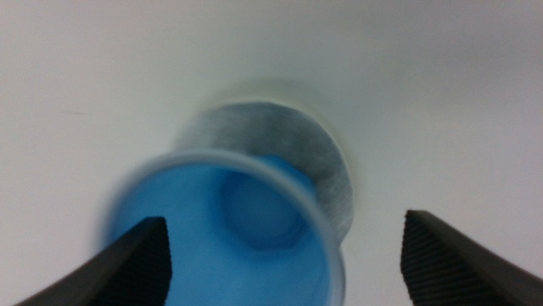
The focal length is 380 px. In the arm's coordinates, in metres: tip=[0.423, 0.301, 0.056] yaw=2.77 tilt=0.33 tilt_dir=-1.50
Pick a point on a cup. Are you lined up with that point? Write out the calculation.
Cup: pixel (246, 212)
Going straight down, the gripper lands at: (301, 221)
Error right in the picture ≈ -0.025 m
Error up in the picture ≈ 0.003 m
Picture right, in the arm's axes = (cos(yaw), sin(yaw)) = (cos(2.77), sin(2.77)) = (-0.932, 0.363)
Picture up, in the arm's axes = (-sin(yaw), cos(yaw)) = (-0.363, -0.932)
Move = error right × picture right + error up × picture up = -0.025 × (-0.932, 0.363) + 0.003 × (-0.363, -0.932) = (0.022, -0.012) m
Target = tip + move = (0.423, 0.301) + (0.022, -0.012) = (0.445, 0.289) m
Length of the move = √(0.022² + (-0.012)²) = 0.025 m
Lined up (within 0.02 m)? 0.025 ≥ 0.02, so no
